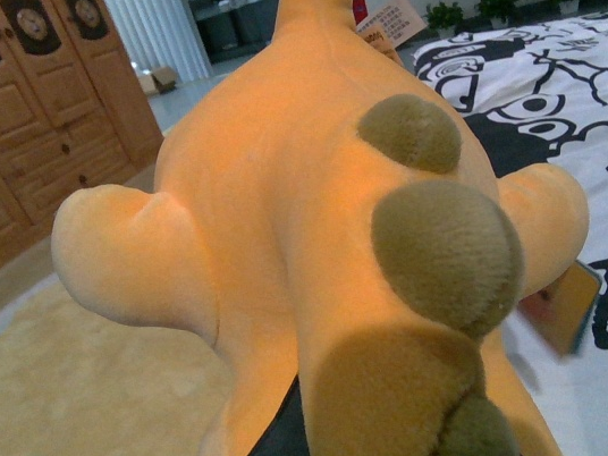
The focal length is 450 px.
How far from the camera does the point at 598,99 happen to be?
2.315 ft

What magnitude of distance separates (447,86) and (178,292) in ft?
2.84

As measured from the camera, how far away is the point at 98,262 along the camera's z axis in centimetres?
12.8

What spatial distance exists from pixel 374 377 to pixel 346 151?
3.5 centimetres

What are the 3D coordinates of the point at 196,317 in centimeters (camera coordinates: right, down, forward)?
(-2.9, 2.4, 12.5)

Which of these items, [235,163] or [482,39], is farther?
[482,39]

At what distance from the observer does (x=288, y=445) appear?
0.07 meters

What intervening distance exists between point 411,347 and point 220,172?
0.08 meters

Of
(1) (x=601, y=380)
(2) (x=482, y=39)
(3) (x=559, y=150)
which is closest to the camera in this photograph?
(1) (x=601, y=380)

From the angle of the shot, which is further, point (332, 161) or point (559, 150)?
point (559, 150)

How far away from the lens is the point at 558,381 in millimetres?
320

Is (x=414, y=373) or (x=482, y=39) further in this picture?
(x=482, y=39)

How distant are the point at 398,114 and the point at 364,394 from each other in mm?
42

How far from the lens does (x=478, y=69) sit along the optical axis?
897 mm

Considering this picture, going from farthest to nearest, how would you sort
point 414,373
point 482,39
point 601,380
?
point 482,39, point 601,380, point 414,373

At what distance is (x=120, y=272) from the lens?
127mm

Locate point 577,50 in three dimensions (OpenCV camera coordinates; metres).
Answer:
(0.550, -0.356, 0.870)

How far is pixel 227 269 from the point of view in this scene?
11.8 cm

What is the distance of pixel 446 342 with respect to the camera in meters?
0.06

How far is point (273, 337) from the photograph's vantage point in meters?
0.11

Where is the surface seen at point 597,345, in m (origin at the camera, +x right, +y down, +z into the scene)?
(0.221, 0.089, 0.332)

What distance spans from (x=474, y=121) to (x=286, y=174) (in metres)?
0.77

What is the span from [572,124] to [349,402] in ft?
2.46
